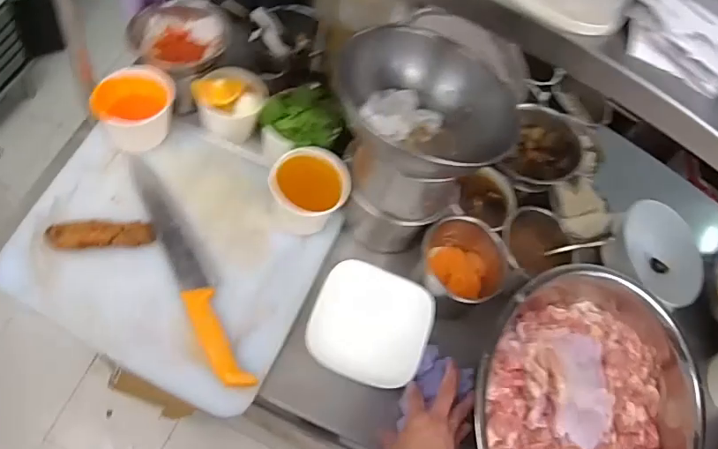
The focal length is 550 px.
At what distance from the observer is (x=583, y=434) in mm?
641

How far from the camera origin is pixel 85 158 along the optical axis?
686 mm

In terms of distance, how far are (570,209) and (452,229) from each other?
20.0 cm

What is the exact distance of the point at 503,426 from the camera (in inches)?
24.14

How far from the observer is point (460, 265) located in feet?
2.60

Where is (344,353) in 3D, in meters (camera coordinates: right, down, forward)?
(-0.015, 0.154, 0.644)

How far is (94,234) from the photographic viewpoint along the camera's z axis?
0.62 metres

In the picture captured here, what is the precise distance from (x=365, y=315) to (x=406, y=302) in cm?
5.9

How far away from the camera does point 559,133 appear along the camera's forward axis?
806 mm

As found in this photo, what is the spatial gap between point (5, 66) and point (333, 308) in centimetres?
143.5

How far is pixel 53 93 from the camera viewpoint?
1746 mm

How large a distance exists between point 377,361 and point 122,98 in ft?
1.60

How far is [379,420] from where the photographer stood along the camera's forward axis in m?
0.65

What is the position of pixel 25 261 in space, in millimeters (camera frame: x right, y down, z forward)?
(-426, 48, 611)

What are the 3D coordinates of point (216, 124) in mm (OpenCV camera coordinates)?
(-199, -143, 748)

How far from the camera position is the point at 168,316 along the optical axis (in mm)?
619
